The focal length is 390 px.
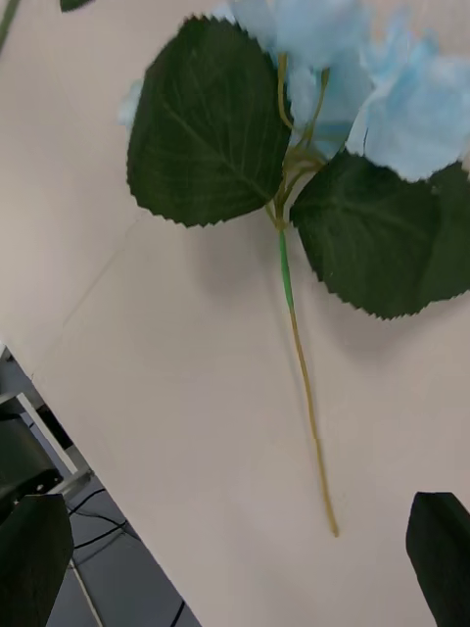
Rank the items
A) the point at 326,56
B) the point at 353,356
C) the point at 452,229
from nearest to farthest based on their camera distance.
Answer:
the point at 326,56 < the point at 452,229 < the point at 353,356

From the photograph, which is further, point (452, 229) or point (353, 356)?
point (353, 356)

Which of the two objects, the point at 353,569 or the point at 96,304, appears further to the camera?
the point at 96,304

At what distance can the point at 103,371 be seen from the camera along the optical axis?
12.59 inches

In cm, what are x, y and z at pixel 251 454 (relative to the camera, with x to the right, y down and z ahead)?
(1.5, 9.7, 26.9)

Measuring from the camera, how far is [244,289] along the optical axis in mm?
258

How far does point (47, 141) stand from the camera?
321 millimetres

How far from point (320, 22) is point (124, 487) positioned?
337 millimetres

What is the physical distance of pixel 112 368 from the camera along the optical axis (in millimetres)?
315

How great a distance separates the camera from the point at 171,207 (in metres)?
0.188

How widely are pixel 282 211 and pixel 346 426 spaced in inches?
5.47

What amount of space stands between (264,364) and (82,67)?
269 mm

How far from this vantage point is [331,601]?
0.834 ft

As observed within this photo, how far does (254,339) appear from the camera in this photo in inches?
10.17

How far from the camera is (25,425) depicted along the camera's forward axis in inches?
24.13

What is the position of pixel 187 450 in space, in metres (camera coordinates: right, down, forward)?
(-0.032, 0.103, 0.292)

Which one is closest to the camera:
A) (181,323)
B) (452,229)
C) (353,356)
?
(452,229)

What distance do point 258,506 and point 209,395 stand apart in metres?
0.086

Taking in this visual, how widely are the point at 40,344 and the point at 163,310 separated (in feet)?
0.464

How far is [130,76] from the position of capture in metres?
0.279

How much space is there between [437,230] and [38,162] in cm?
31.3

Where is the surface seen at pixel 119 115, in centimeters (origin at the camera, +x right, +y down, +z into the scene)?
(-6.2, -11.3, 21.5)

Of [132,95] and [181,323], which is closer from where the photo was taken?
[132,95]
